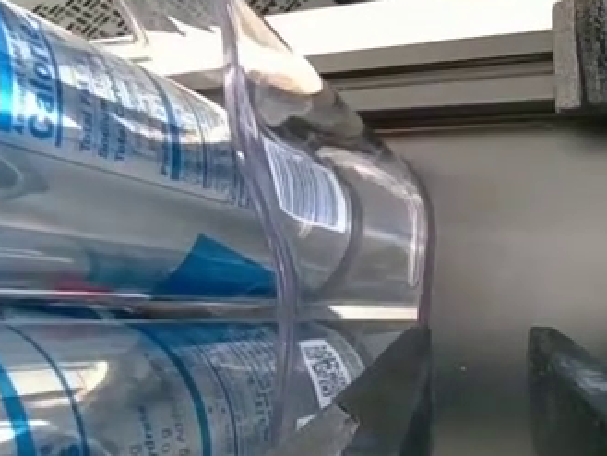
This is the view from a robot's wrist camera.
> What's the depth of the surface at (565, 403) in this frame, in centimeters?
It's roughly 7.6 cm from the lens.
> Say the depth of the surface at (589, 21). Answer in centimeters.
It's about 13.3 cm away.
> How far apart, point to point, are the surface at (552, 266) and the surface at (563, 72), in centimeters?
About 5.4 cm.
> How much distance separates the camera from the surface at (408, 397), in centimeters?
Depth: 7.5 cm.
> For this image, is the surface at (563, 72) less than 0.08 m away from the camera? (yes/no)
no
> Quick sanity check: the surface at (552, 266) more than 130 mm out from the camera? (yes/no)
yes
